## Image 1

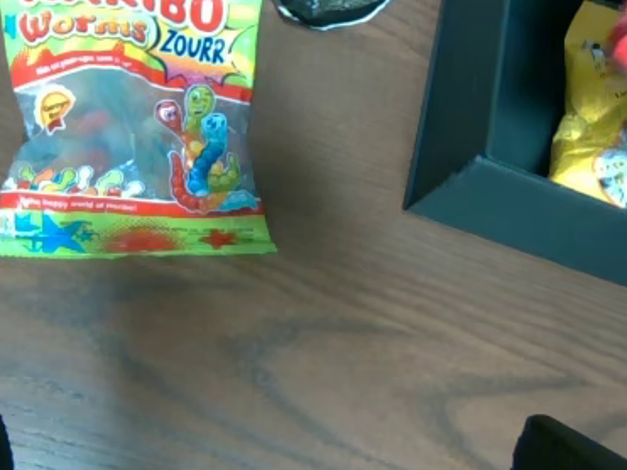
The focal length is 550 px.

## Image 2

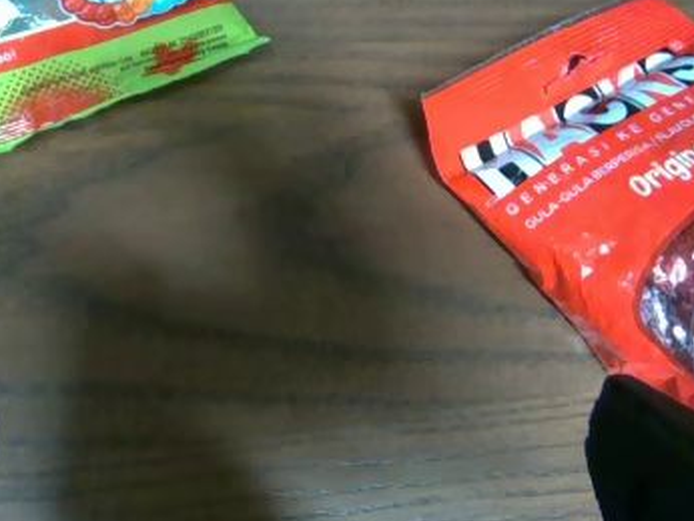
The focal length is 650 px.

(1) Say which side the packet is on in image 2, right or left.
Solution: Right
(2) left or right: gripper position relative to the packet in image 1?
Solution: Right
